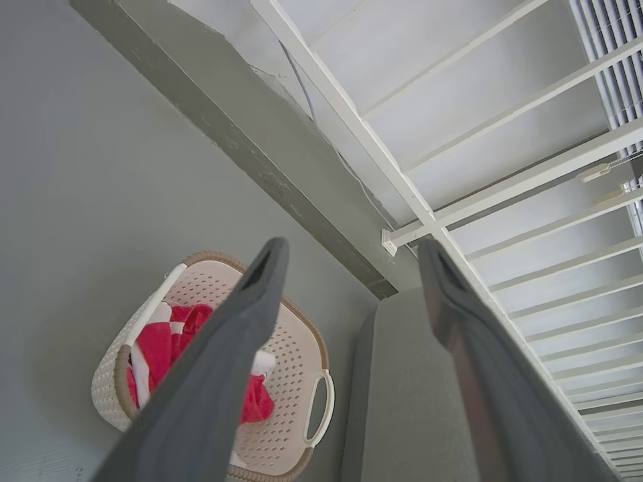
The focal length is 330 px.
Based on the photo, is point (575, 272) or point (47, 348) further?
point (575, 272)

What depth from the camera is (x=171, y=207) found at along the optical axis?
59.5 centimetres

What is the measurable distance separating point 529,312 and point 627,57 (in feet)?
2.887

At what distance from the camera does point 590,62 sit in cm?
63.4

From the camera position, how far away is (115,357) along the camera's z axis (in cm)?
32.8

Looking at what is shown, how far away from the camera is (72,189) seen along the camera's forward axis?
481mm

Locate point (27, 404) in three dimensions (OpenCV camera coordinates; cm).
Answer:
(-31.8, 17.8, 35.9)

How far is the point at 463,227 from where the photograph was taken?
3.846 ft

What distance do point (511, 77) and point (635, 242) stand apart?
2.005ft

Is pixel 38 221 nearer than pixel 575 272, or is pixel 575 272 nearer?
pixel 38 221

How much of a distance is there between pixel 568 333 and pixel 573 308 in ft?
0.318

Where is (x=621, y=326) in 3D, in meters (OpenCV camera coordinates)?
(1.120, 0.323, 1.135)

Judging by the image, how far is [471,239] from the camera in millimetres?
1196

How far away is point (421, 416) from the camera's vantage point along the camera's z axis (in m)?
0.535

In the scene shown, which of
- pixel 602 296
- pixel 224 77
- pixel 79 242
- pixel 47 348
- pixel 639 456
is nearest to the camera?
pixel 47 348

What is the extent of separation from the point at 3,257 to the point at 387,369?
61.0cm

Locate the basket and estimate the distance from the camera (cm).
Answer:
(289, 414), 50.3 cm

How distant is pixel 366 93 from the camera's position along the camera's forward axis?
3.144 feet
